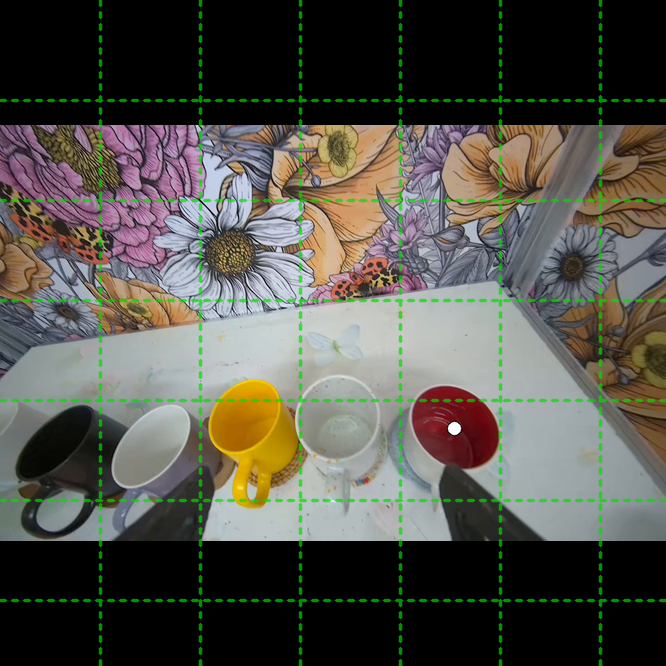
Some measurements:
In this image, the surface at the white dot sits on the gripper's right.
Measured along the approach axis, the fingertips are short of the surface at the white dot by 15.7 cm.
